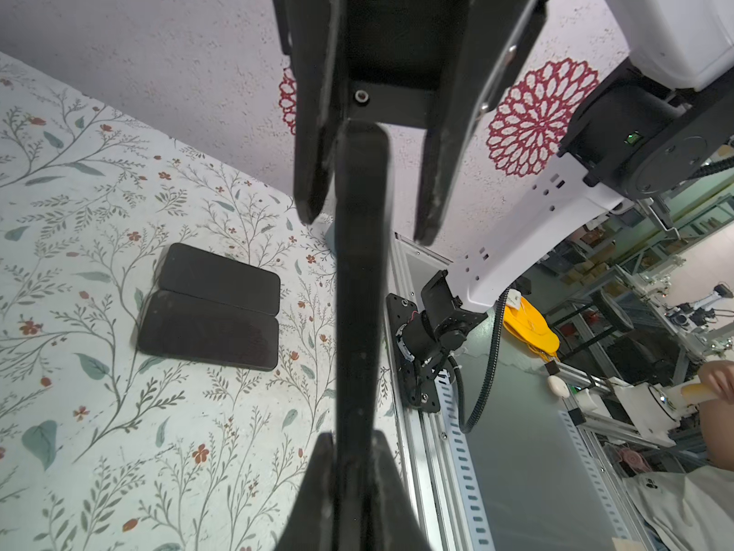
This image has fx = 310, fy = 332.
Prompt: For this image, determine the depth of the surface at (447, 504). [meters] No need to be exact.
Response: About 0.40 meters

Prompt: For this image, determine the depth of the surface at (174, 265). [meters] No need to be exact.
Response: About 0.36 meters

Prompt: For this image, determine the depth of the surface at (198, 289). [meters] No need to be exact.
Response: About 0.36 meters

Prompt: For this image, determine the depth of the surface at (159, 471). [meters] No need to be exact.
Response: About 0.26 meters

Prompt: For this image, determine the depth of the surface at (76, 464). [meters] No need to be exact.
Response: About 0.23 meters

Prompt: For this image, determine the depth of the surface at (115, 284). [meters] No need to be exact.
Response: About 0.32 meters

